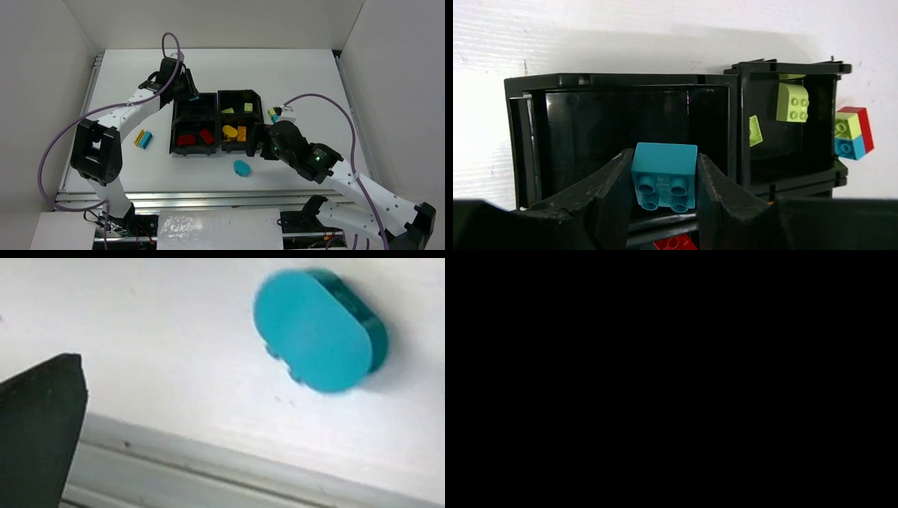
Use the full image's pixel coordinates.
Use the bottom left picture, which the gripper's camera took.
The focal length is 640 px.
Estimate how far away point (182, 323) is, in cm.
34.8
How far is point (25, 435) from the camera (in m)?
0.117
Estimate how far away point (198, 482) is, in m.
0.358
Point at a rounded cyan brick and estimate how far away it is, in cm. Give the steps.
Position in the image: (320, 331)
Endpoints: (267, 278), (365, 376)
Size in the image = sqrt((365 - 267)^2 + (376 - 278)^2) = 139 px
Physical size: about 6.3 cm
Depth = focal length * physical size / size in the image = 640 * 6.3 / 139 = 29.0 cm
